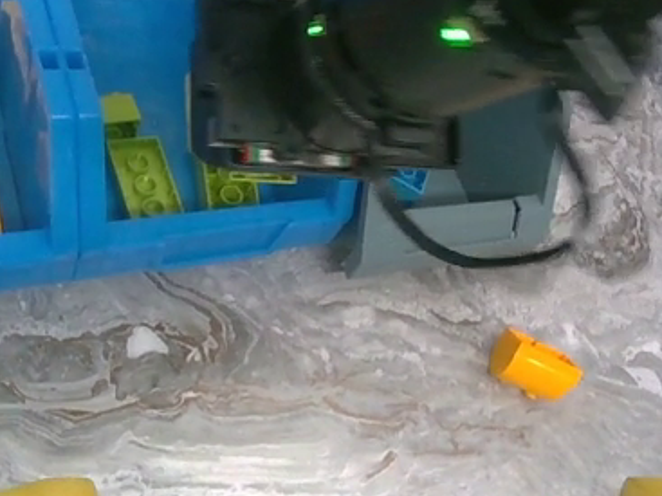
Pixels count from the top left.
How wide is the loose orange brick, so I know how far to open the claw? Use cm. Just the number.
3.5
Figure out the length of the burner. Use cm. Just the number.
not visible
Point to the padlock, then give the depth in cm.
not visible
